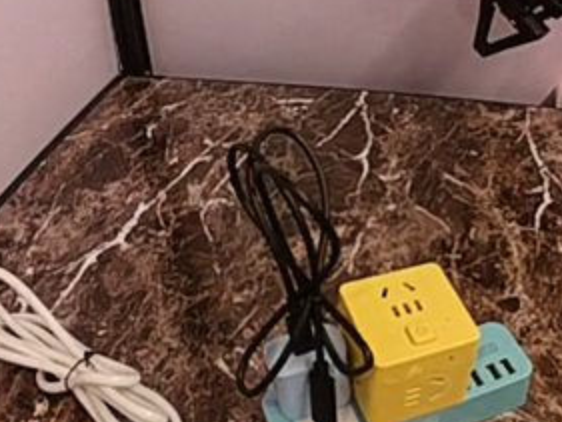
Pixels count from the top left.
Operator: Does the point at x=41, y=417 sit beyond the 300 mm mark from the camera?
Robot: yes
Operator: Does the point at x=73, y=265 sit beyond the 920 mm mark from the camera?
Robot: no
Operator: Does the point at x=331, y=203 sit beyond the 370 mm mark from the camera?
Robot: yes
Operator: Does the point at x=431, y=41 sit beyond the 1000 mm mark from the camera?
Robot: no
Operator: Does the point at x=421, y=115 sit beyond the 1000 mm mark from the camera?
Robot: no
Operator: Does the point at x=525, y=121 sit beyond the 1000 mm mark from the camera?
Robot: no
